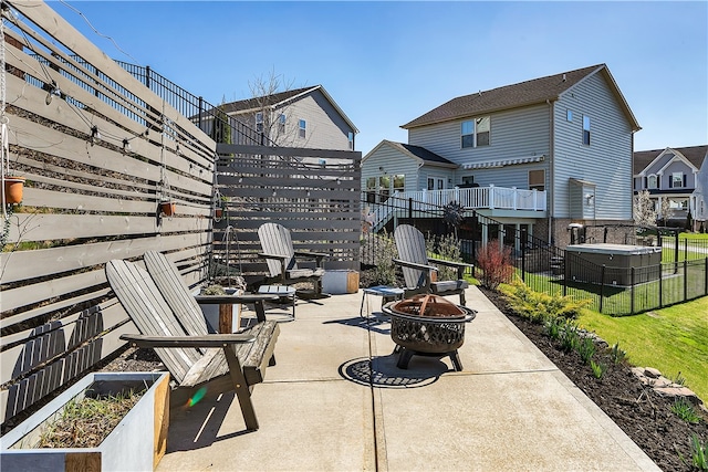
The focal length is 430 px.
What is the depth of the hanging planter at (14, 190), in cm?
207.2
